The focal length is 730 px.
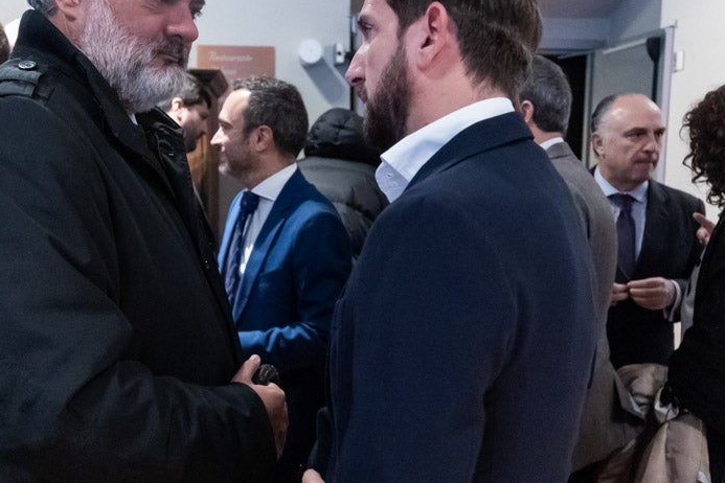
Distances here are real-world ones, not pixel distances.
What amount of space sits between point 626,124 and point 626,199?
280mm

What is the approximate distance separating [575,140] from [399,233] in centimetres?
652

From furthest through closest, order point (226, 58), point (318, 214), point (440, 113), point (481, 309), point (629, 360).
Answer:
point (226, 58) → point (629, 360) → point (318, 214) → point (440, 113) → point (481, 309)

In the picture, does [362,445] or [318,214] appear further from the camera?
[318,214]

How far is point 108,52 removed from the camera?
1092 mm

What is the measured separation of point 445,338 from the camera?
771 millimetres

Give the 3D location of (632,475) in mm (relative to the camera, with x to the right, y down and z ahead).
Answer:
(761, 662, 2145)

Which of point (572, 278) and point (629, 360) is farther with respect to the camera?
point (629, 360)

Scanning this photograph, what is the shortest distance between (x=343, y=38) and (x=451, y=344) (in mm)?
4102

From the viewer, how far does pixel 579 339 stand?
89cm

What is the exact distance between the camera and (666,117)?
4978mm

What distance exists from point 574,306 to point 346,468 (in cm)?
32

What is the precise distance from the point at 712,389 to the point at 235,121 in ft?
4.99

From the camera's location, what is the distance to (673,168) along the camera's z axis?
16.9 ft

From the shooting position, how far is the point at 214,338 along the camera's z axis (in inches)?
43.7

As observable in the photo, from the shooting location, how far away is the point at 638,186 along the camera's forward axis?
2776 mm

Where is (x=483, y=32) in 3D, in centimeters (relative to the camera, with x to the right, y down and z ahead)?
(15, -27, 93)

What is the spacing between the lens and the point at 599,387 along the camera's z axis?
6.34ft

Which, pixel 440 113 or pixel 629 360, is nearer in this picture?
pixel 440 113

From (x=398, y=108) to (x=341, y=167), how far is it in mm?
1703

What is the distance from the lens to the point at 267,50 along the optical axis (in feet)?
14.9

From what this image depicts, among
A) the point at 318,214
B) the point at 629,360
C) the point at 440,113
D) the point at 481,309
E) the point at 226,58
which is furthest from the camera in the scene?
the point at 226,58

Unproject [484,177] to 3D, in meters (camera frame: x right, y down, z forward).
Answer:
(0.14, -0.07, 0.83)
